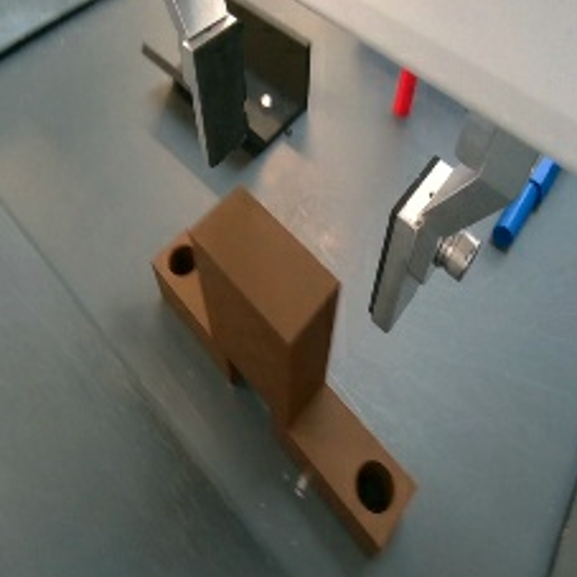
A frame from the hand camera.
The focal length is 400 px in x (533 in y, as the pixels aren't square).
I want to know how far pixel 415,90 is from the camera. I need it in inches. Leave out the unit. 14.9
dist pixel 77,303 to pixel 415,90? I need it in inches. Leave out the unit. 12.8
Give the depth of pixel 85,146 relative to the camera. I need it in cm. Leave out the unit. 34.1
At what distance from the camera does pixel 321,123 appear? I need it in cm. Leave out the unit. 35.7
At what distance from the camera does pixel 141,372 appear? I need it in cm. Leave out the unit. 25.0
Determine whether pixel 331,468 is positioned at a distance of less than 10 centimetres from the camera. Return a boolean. False
